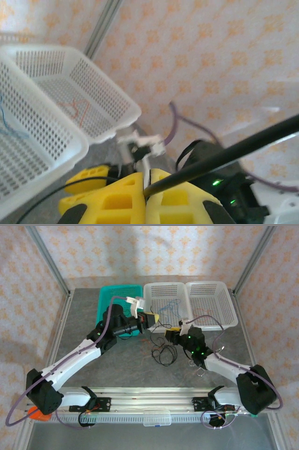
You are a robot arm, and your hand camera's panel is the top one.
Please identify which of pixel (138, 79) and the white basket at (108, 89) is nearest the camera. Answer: white basket at (108, 89)
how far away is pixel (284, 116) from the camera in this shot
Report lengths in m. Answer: 0.569
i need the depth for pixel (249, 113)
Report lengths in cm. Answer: 60.9
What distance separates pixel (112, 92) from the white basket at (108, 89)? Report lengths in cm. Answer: 1.8
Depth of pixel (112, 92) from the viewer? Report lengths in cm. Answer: 62.8
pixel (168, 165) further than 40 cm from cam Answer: yes
